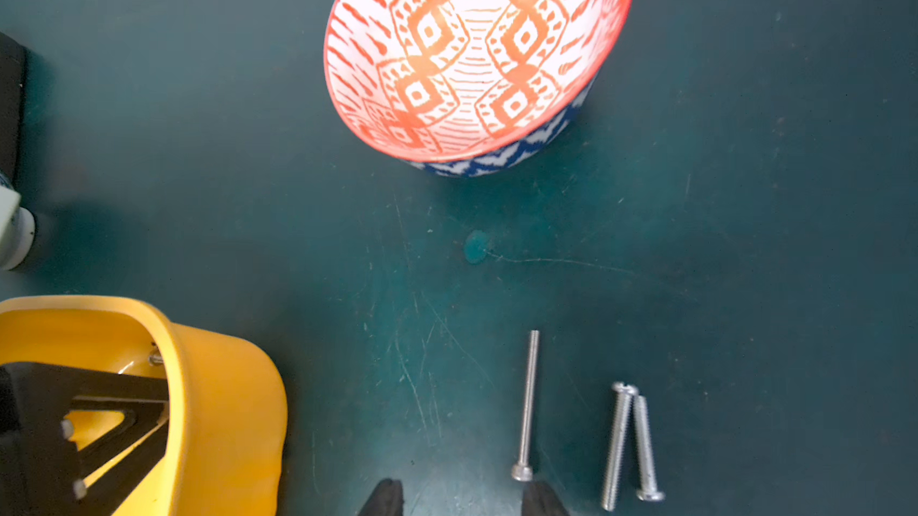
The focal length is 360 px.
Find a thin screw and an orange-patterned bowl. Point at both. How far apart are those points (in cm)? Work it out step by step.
Thin screw: pixel (520, 471), depth ≈ 14.7 cm
Orange-patterned bowl: pixel (462, 67), depth ≈ 18.4 cm
Difference across the image ≈ 17.6 cm
Depth difference = 18.4 - 14.7 = 3.7 cm
Distance = sqrt(difference across the image^2 + depth difference^2) = sqrt(17.6^2 + 3.7^2) = 18.0 cm
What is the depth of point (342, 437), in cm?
17.5
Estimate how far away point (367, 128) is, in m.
0.141
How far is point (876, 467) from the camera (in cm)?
11.8
